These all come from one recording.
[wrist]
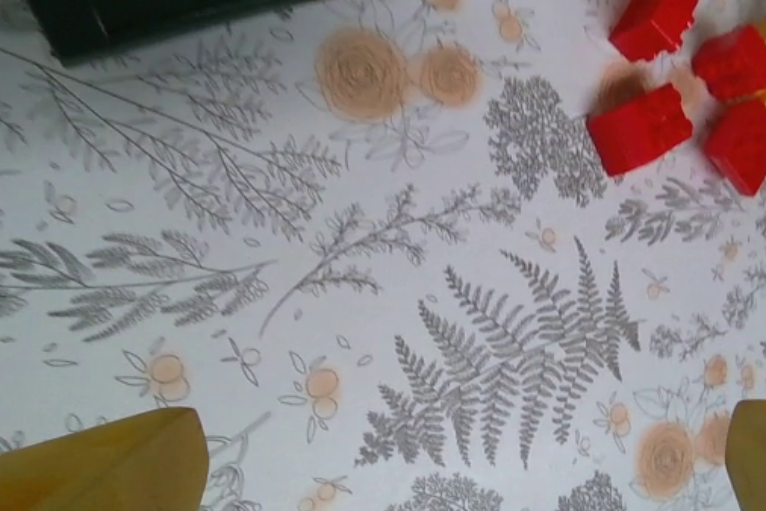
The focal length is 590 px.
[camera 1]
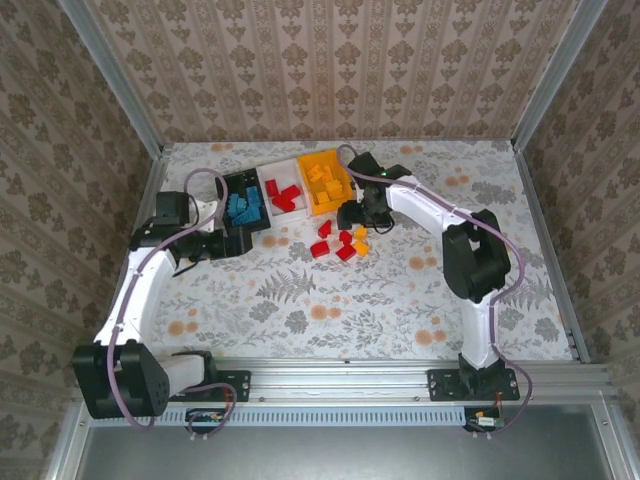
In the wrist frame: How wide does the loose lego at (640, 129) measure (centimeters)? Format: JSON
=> {"value_cm": 3.2}
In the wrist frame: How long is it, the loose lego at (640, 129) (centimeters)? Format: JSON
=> {"value_cm": 5.0}
